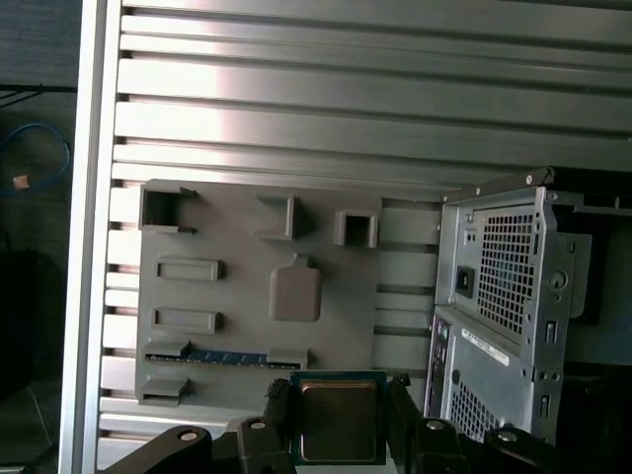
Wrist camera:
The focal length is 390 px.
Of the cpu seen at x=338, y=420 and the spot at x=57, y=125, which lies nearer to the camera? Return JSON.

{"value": "cpu seen at x=338, y=420"}

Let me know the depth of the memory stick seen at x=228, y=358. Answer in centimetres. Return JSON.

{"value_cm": 34.7}

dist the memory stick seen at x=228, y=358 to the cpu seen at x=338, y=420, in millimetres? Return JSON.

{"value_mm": 218}

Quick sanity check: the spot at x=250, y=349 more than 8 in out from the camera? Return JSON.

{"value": true}

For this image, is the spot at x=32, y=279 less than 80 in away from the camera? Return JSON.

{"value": true}

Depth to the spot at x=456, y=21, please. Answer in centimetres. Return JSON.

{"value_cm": 35.8}

